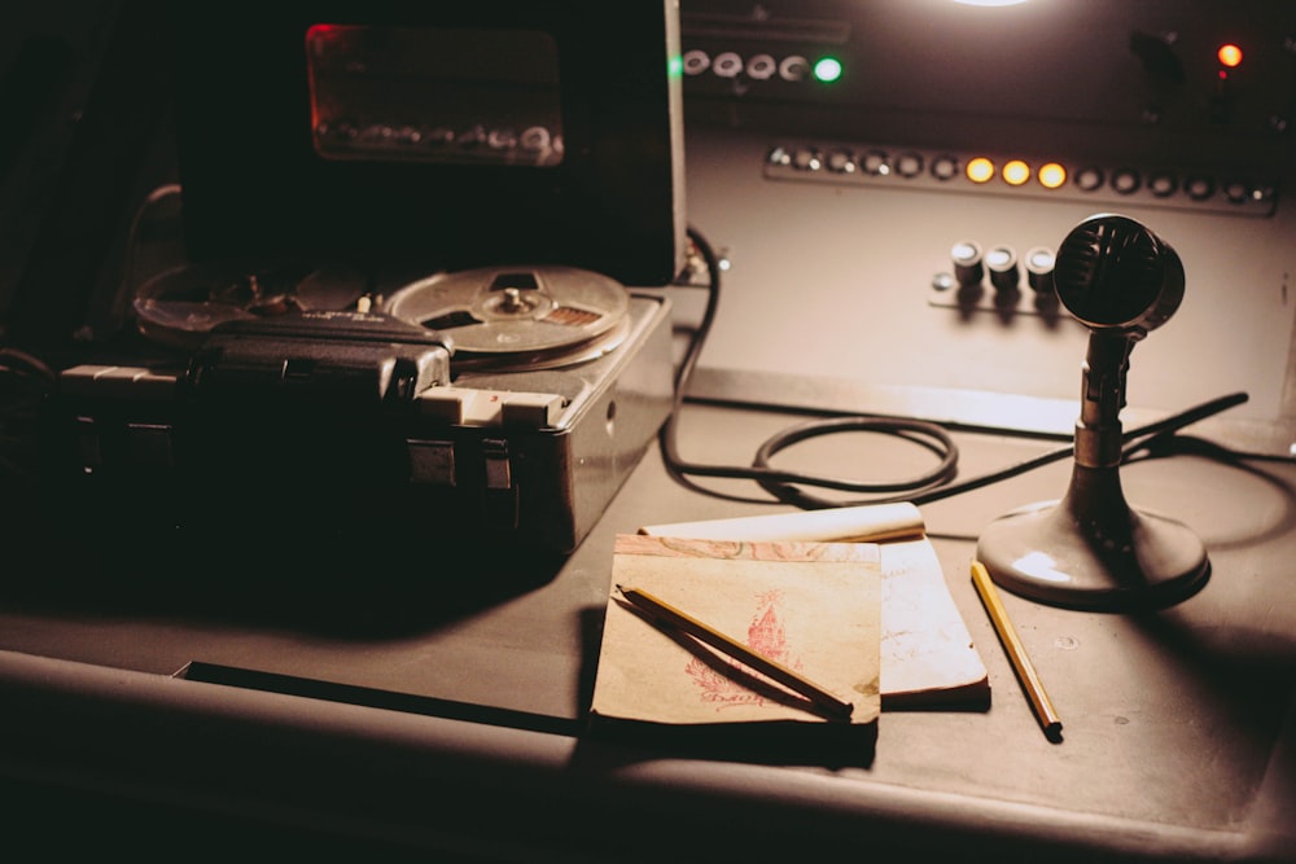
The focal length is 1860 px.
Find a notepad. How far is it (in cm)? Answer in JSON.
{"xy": [905, 599], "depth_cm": 110.6}
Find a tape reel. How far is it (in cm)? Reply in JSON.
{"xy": [517, 315], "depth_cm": 127.8}
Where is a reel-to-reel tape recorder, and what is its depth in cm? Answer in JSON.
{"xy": [376, 400], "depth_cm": 112.6}
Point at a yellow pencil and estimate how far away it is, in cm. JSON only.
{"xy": [736, 650], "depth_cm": 102.1}
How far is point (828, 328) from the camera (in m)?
1.444
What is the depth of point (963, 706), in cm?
102.0
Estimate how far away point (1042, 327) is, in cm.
140.8
